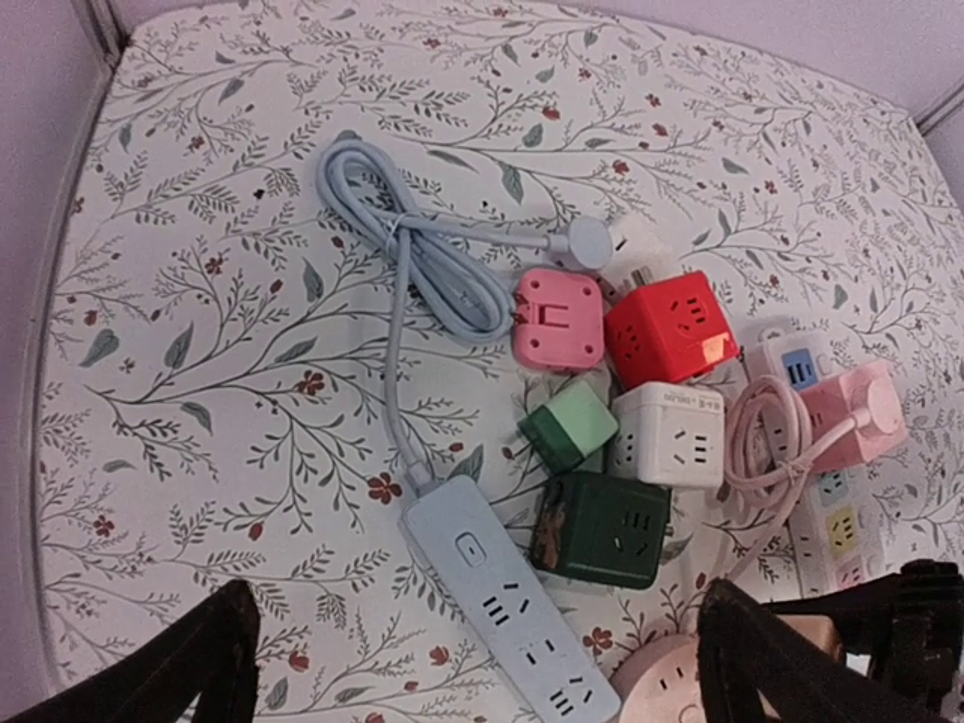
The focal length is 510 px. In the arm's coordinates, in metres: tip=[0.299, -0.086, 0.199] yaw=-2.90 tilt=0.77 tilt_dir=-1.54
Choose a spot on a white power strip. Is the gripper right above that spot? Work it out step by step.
White power strip: pixel (454, 526)
Going straight down, the gripper lands at: (410, 552)
Gap right in the image ≈ 0.021 m
Gap up in the image ≈ 0.017 m
Image right, in the arm's axes = (cos(yaw), sin(yaw)) = (cos(-2.90), sin(-2.90)) = (-0.971, -0.239)
Image up, in the arm's axes = (-sin(yaw), cos(yaw)) = (0.239, -0.971)
Move = gap right * image right + gap up * image up = 0.021 * (-0.971, -0.239) + 0.017 * (0.239, -0.971) = (-0.016, -0.022) m
Target = tip + move = (0.299, -0.086) + (-0.016, -0.022) = (0.283, -0.108) m
Length of the move = sqrt((-0.016)^2 + (-0.022)^2) = 0.027 m
Lined up (within 0.02 m)? 0.027 >= 0.02, so no
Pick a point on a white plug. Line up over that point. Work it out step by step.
White plug: pixel (668, 443)
Going straight down, the gripper lands at: (410, 552)
Gap right in the image ≈ 0.134 m
Gap up in the image ≈ 0.058 m
Image right, in the arm's axes = (cos(yaw), sin(yaw)) = (cos(-2.90), sin(-2.90)) = (-0.971, -0.239)
Image up, in the arm's axes = (-sin(yaw), cos(yaw)) = (0.239, -0.971)
Move = gap right * image right + gap up * image up = 0.134 * (-0.971, -0.239) + 0.058 * (0.239, -0.971) = (-0.116, -0.088) m
Target = tip + move = (0.299, -0.086) + (-0.116, -0.088) = (0.183, -0.174) m
Length of the move = sqrt((-0.116)^2 + (-0.088)^2) = 0.146 m
Lined up before moving (within 0.02 m)? 0.146 >= 0.02, so no
